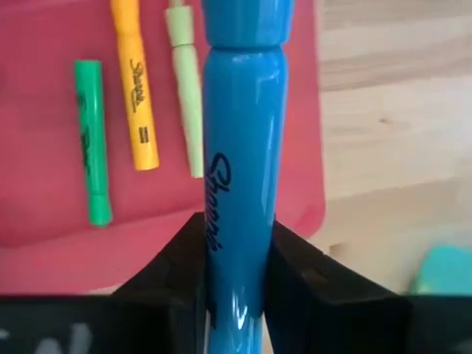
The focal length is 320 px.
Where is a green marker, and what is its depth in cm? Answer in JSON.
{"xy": [88, 78], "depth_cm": 20.8}
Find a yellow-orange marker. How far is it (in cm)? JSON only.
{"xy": [128, 24], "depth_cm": 20.5}
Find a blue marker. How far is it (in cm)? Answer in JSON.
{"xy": [248, 24], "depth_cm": 5.7}
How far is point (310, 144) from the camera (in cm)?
26.4
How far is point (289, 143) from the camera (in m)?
0.261
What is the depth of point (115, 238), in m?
0.259
